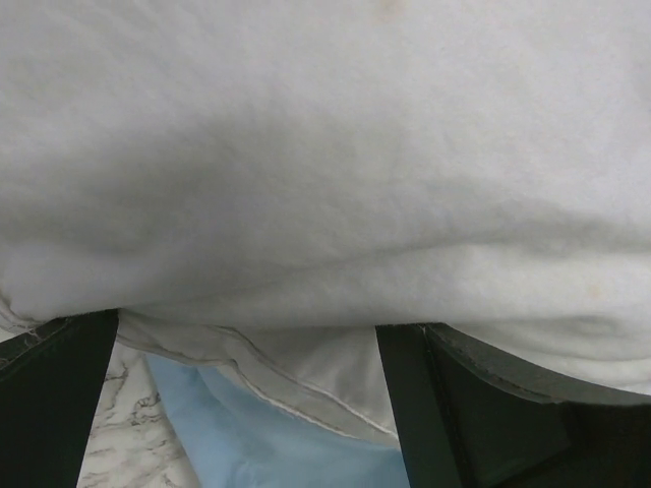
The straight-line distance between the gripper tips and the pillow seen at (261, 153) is 0.063 metres.
